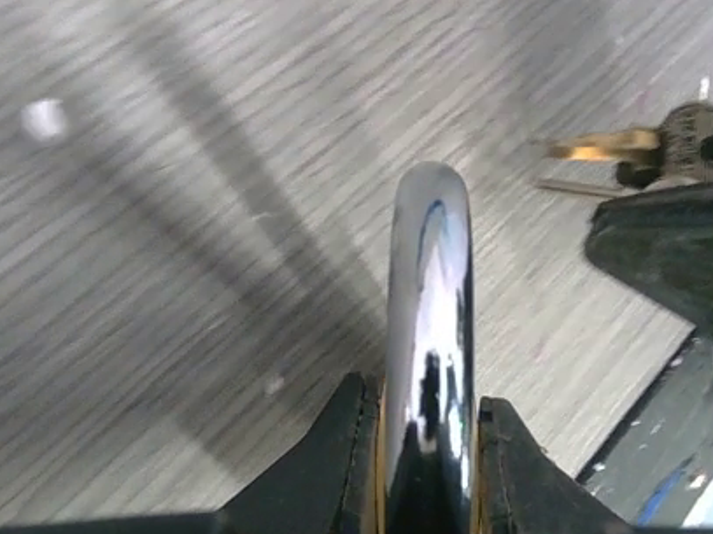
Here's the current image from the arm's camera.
est. distance the key near <642, 149> to the spot at pixel <186, 461>	10.9 cm
est. distance the spot at pixel <650, 284> to the spot at pixel <666, 23>	8.7 cm
camera range to the key near <642, 149>	15.5 cm
depth to the spot at pixel <666, 23>	19.4 cm
camera depth of the spot at pixel <305, 389>	15.1 cm
the spot at pixel <698, 468> depth value	32.3 cm
the spot at pixel <650, 284> camera depth	14.4 cm
front-most of the spot at pixel <186, 461>, the spot at pixel <666, 93>	The spot at pixel <186, 461>
